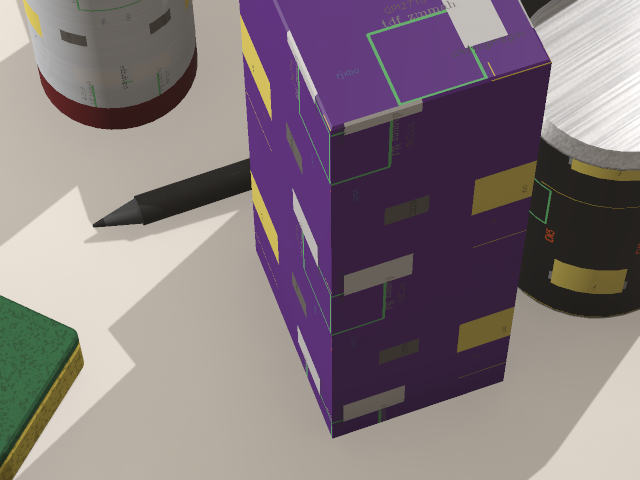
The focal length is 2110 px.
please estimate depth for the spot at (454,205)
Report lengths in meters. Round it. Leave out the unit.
0.63
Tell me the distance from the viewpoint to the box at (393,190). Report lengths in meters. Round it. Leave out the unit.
0.61
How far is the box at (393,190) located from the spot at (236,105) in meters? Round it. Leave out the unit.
0.21
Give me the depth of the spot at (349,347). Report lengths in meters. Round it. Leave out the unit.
0.69
